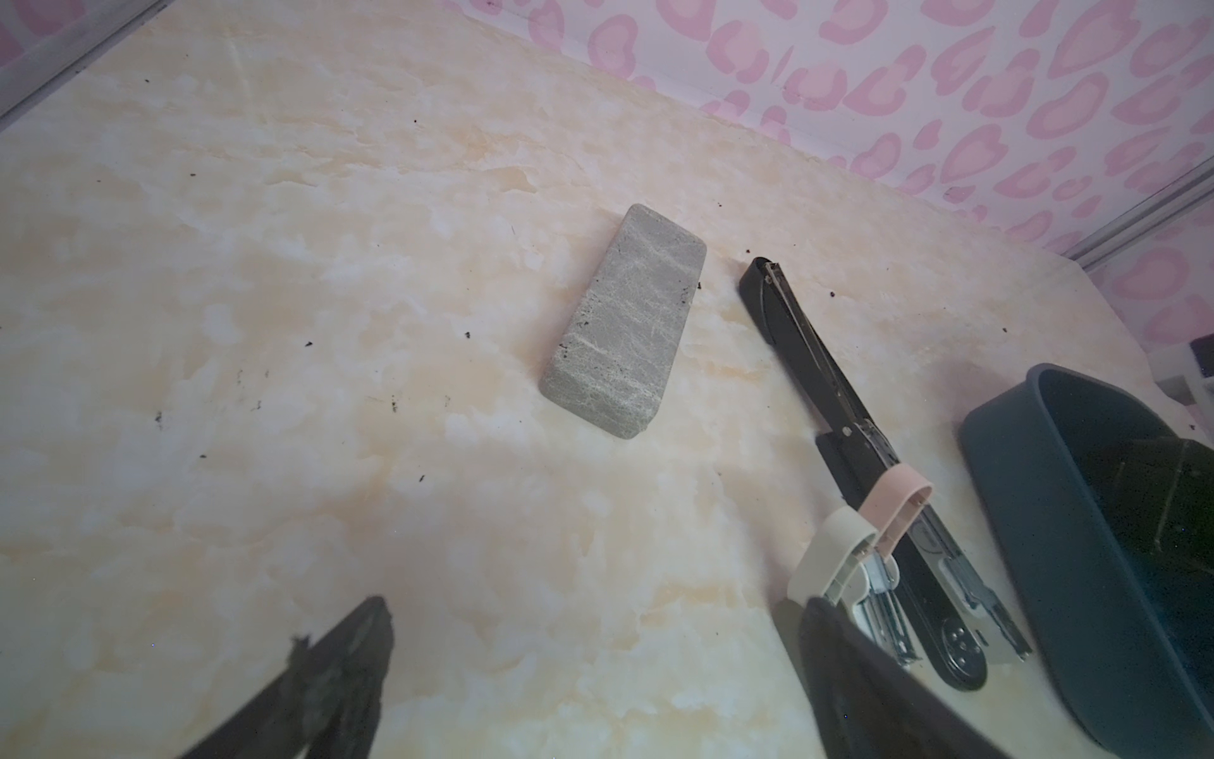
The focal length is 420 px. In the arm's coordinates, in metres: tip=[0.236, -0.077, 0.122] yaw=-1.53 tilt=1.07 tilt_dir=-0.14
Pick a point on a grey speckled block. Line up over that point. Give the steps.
Grey speckled block: pixel (609, 370)
Where the gripper would land: (503, 649)
Gap right in the image ≈ 0.039 m
Gap up in the image ≈ 0.122 m
Image right, in the arm's axes = (cos(yaw), sin(yaw)) = (cos(-1.53), sin(-1.53)) = (0.041, -0.999)
Image up, in the arm's axes = (-sin(yaw), cos(yaw)) = (0.999, 0.041)
Move = gap right × image right + gap up × image up = 0.039 × (0.041, -0.999) + 0.122 × (0.999, 0.041) = (0.123, -0.034) m
New position = tip + move = (0.236, -0.077) + (0.123, -0.034) = (0.359, -0.111) m
Distance to move = √(0.123² + (-0.034)²) = 0.128 m
Lined up before the move (within 0.02 m)? 0.128 ≥ 0.02, so no
